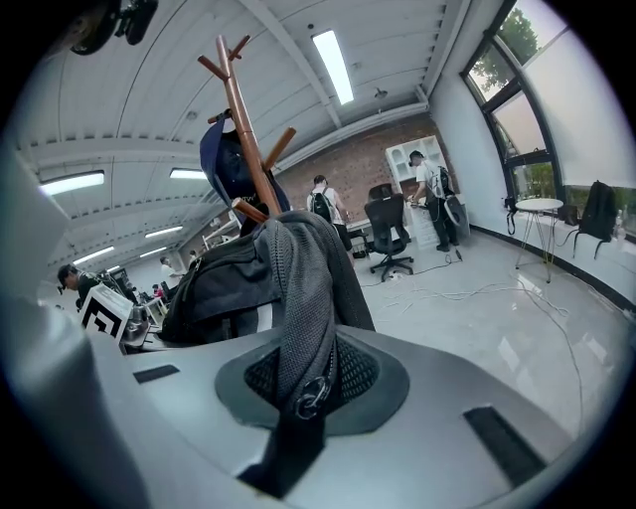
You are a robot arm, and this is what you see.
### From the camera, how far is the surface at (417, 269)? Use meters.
1.778m

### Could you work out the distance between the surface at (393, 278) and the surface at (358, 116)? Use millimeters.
3146mm

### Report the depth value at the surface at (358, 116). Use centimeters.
237.7cm

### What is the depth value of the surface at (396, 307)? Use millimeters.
1328mm

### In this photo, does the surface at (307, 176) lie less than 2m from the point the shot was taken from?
no

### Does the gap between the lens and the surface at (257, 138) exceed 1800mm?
yes

